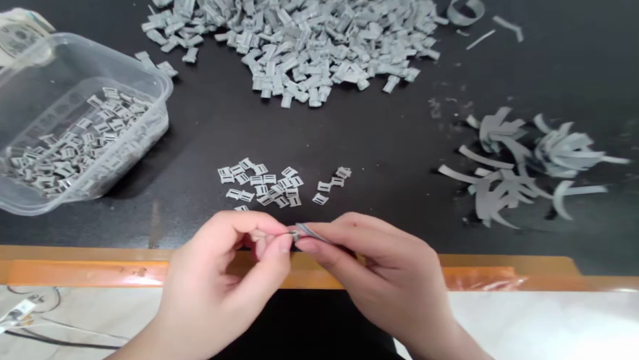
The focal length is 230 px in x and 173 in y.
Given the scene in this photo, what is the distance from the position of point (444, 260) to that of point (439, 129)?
18.9cm

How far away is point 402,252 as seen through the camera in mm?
133

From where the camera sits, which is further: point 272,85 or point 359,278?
point 272,85

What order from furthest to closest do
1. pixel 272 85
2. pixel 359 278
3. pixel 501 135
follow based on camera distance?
pixel 501 135 > pixel 272 85 > pixel 359 278

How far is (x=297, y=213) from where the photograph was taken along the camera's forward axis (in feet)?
0.728

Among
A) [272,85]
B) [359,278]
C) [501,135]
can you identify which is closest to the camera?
[359,278]

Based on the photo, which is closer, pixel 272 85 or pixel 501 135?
pixel 272 85

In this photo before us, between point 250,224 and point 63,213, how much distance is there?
20.2 cm

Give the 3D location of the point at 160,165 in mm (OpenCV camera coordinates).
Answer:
(-158, -20, 202)

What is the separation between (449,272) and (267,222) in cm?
22.0

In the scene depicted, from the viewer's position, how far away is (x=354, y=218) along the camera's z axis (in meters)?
0.158

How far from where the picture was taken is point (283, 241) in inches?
4.97

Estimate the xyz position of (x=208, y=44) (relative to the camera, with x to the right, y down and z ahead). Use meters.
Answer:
(-0.126, -0.202, 0.261)

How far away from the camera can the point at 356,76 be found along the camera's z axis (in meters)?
0.287

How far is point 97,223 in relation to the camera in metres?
0.167

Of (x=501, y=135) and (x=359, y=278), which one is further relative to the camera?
(x=501, y=135)

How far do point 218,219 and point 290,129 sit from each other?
0.172 m

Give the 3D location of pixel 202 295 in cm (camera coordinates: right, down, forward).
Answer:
(-5.6, 7.5, 9.4)

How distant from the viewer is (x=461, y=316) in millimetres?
1123

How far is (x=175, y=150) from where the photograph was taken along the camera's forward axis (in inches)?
8.35

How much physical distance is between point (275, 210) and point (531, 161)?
290 mm

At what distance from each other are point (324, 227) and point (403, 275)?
53 millimetres

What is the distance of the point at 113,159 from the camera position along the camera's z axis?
0.168 m
